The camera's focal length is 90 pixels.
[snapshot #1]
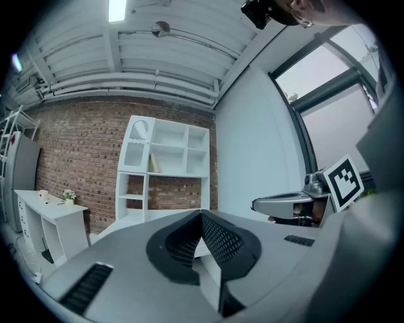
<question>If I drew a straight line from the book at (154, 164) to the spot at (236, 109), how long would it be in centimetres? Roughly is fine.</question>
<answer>around 130 centimetres</answer>
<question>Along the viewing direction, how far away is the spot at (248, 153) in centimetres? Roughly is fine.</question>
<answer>around 102 centimetres</answer>
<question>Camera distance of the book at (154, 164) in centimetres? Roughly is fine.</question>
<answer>around 96 centimetres</answer>
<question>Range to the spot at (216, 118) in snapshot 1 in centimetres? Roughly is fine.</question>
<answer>around 172 centimetres</answer>
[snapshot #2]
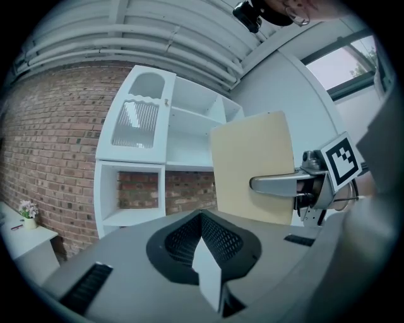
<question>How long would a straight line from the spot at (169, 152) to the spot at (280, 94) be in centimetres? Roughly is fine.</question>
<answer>around 132 centimetres</answer>
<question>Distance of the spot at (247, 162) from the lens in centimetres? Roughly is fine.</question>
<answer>around 18 centimetres</answer>
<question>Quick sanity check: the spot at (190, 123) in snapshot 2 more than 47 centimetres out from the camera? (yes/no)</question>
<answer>yes</answer>
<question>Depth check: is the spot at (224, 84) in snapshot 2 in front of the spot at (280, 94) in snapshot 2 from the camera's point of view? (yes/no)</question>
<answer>no</answer>
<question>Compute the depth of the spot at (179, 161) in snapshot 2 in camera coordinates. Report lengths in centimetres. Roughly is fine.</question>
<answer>around 70 centimetres</answer>
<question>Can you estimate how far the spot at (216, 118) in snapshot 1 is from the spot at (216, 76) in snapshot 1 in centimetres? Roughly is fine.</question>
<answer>around 78 centimetres</answer>
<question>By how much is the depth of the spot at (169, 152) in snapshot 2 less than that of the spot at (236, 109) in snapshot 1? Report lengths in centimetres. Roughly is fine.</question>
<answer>55 centimetres</answer>
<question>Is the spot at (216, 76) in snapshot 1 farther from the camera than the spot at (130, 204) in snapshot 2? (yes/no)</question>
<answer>yes</answer>
